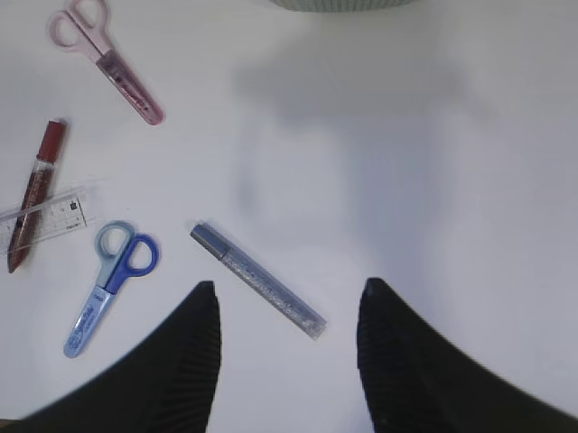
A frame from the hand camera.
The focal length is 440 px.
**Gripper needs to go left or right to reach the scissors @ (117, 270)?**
To center on the scissors @ (117, 270), the arm must translate left.

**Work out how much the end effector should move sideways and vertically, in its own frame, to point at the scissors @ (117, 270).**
The alignment correction needed for the scissors @ (117, 270) in the gripper's frame is 5.3 in to the left and 5.2 in down.

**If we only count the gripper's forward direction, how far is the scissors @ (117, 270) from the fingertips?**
Projected onto the approach axis, the distance from the fingertips to the scissors @ (117, 270) comes to 8.4 in.

